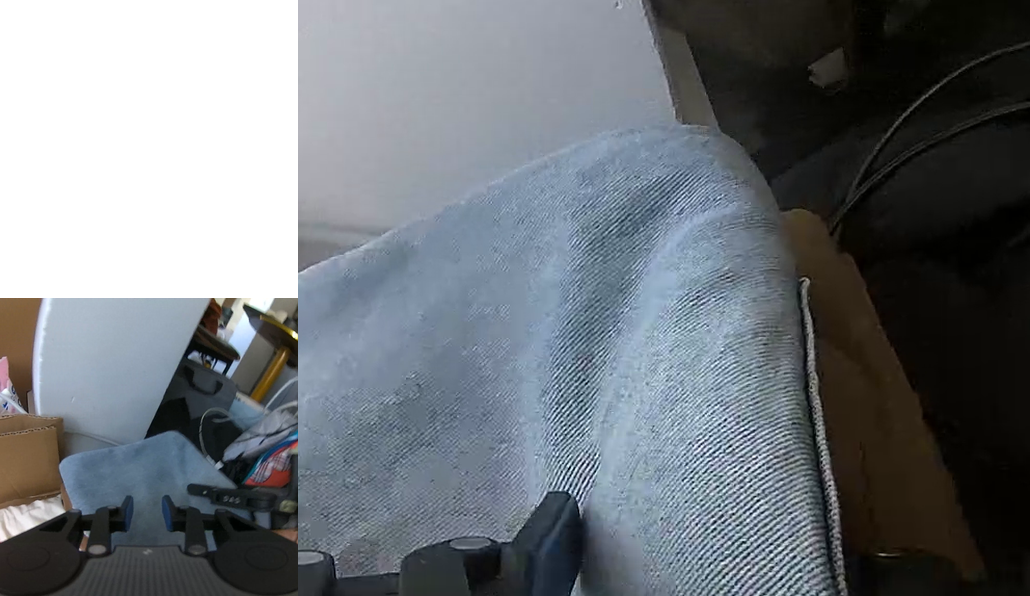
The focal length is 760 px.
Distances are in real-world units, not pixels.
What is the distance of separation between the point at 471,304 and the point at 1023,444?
0.566 ft

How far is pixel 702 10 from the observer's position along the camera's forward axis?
0.50 metres

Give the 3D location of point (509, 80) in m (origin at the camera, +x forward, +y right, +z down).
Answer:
(0.290, -0.060, -0.084)

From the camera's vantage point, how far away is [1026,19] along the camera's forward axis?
0.35 metres

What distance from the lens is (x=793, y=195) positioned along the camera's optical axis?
0.32 meters

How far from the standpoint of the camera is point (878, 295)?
286 mm

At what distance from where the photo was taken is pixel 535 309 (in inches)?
7.25

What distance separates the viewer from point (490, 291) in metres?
0.19

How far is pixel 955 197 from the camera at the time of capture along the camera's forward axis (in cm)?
29.5

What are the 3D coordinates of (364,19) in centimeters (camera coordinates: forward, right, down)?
(26.3, -11.2, -10.4)

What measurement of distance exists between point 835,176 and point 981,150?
0.208ft

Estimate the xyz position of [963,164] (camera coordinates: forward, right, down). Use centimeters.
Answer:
(30.0, 12.2, -5.5)

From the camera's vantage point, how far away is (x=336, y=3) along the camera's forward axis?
257 millimetres

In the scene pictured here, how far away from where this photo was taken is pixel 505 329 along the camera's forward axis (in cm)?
18.5

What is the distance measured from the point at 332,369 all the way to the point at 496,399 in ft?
0.18
